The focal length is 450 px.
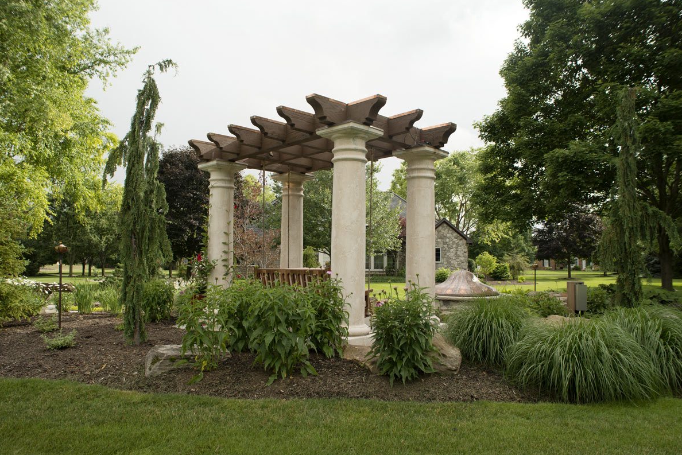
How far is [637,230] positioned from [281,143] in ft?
17.4

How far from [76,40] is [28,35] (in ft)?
9.93

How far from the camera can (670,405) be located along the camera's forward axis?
406cm

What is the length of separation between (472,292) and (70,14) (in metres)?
15.7

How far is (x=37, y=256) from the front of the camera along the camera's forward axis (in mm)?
31778

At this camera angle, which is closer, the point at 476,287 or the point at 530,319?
the point at 530,319

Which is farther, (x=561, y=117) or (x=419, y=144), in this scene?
(x=561, y=117)

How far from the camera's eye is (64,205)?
97.0ft

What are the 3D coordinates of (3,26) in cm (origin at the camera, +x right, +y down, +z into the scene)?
(-892, -532, 1178)

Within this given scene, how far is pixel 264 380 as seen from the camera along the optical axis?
438 cm

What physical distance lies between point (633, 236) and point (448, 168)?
1186 inches

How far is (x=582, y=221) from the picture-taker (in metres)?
25.9

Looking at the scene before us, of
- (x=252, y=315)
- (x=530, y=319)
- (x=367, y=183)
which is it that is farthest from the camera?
(x=367, y=183)

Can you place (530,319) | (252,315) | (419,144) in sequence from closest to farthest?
(252,315)
(530,319)
(419,144)

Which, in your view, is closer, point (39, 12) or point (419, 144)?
point (419, 144)

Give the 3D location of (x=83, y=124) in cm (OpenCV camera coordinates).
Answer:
(-960, -386, 1664)

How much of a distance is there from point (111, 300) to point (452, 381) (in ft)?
24.8

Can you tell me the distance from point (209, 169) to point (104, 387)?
424cm

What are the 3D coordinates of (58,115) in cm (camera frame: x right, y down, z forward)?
(-911, -362, 1442)

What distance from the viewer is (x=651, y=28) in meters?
11.8

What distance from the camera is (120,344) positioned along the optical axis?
237 inches

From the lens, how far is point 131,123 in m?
5.86

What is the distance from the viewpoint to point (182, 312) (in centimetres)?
465
